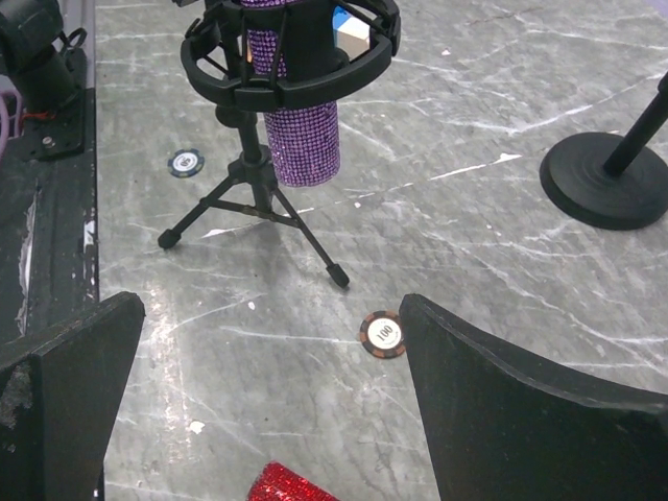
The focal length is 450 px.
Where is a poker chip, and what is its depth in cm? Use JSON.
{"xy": [382, 339], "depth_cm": 36.3}
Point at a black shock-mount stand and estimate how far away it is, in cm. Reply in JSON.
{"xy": [324, 77], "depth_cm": 19.2}
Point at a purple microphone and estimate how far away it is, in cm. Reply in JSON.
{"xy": [303, 129], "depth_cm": 21.6}
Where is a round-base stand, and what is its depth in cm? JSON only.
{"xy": [616, 203], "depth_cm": 39.6}
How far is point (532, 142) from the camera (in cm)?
46.2
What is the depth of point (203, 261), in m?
0.423
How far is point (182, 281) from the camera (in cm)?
41.3
